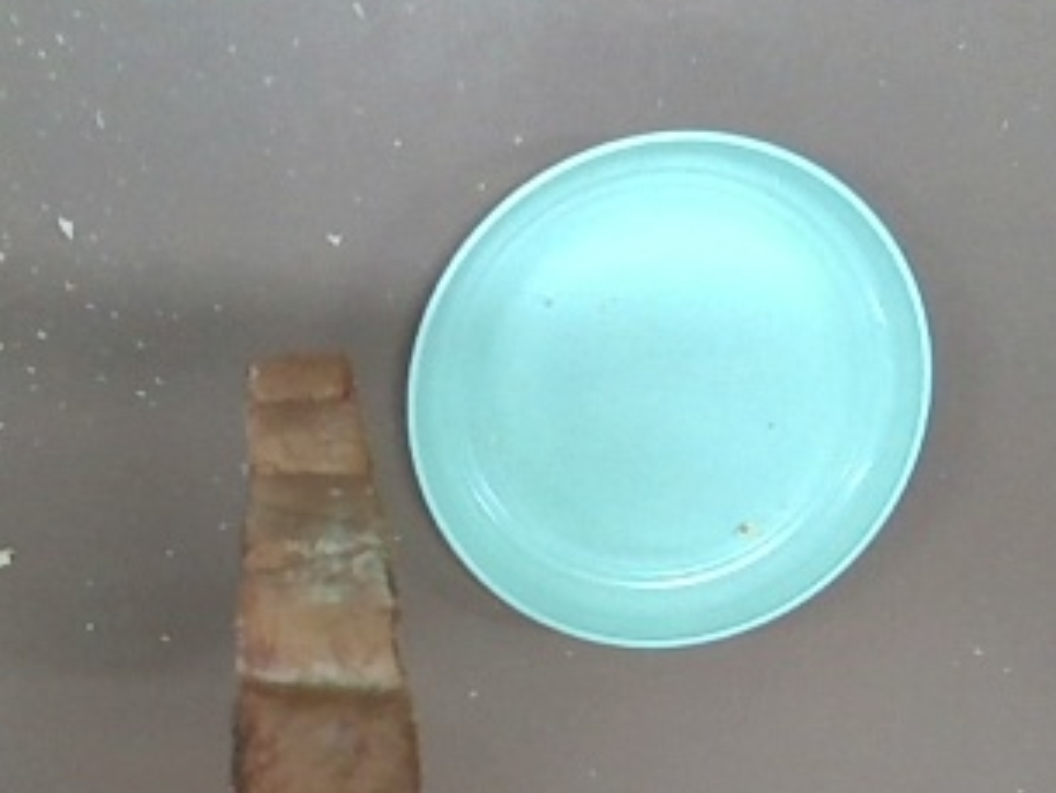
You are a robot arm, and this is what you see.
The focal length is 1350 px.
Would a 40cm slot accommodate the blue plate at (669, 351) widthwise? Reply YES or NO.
YES

